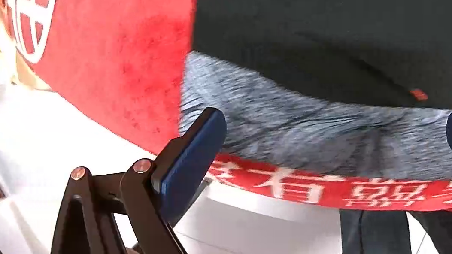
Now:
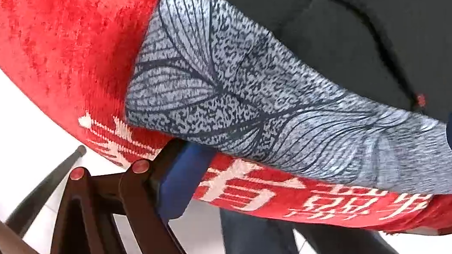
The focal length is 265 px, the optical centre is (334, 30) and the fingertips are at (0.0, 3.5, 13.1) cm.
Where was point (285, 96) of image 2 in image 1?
[280, 113]
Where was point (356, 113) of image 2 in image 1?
[343, 119]
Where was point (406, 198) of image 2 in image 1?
out of view
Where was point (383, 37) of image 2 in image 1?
[349, 52]
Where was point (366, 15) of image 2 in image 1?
[322, 40]
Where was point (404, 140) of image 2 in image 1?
[409, 135]
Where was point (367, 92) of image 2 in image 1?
[350, 100]
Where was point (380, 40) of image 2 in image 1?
[349, 54]
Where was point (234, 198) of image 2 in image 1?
[295, 193]
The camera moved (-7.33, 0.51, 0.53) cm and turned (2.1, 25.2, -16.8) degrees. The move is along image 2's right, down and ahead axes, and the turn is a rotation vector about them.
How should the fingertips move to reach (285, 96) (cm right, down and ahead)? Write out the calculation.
Same point in image 1: (280, 113)
Lens distortion: small
Corrected for the turn = (280, 113) rotated by (-2.1, -25.2, 16.8) degrees = (104, 102)
Disparity in x = 104 - 285 = -181 px
Pixels from centre = 104 - 334 = -230 px
Depth = (focal length * move right - pixels from centre * move ahead) / disparity = (265 * (-7.33) - (-230) * 0.53) / (-181) = (-1942.45 - (-121.9)) / (-181) = -1820.55 / (-181) = 10.1 cm
Right of the camera = (x - centre x) * depth / focal length = (285 - 334) * 10.1 / 265 = -1.9 cm
Down from the camera = (y - centre y) * depth / focal length = (96 - 30) * 10.1 / 265 = 2.5 cm
Offset = (right, down, depth) - fingertips = (-1.9, 2.5, 10.1) - (0.0, 3.5, 13.1) = (-1.9, -1.0, -3.0) cm
If I closed now, would that point be between the fingertips? maybe
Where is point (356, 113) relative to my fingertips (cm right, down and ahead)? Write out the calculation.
Same point in image 1: (343, 119)
Lens distortion: small
Corrected for the turn = (343, 119) rotated by (-2.1, -25.2, 16.8) degrees = (188, 121)
Disparity in x = 188 - 356 = -168 px
Pixels from centre = 188 - 334 = -146 px
Depth = (focal length * move right - pixels from centre * move ahead) / disparity = (265 * (-7.33) - (-146) * 0.53) / (-168) = (-1942.45 - (-77.38)) / (-168) = -1865.07 / (-168) = 11.1 cm
Right of the camera = (x - centre x) * depth / focal length = (356 - 334) * 11.1 / 265 = 0.9 cm
Down from the camera = (y - centre y) * depth / focal length = (113 - 30) * 11.1 / 265 = 3.5 cm
Offset = (right, down, depth) - fingertips = (0.9, 3.5, 11.1) - (0.0, 3.5, 13.1) = (0.9, 0.0, -2.0) cm
If I closed now, would that point be between the fingertips? yes
